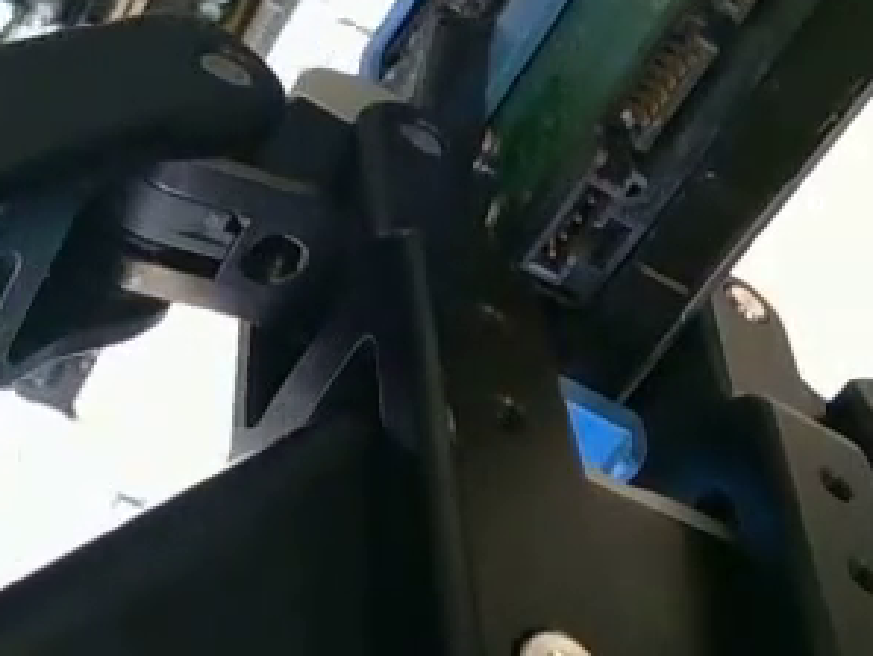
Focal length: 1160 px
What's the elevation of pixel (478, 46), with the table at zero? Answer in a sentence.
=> Relative to the table, the height of pixel (478, 46) is 11.9 inches.
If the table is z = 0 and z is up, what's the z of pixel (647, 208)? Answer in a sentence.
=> Measured up from the table, pixel (647, 208) is at 13.2 inches.
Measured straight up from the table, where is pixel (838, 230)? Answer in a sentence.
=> Pixel (838, 230) is 0.0 inches above the table.
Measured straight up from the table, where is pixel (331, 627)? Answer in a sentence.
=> Measured up from the table, pixel (331, 627) is at 15.0 inches.
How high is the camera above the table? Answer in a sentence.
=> The lens's height over the table is 16.7 inches.
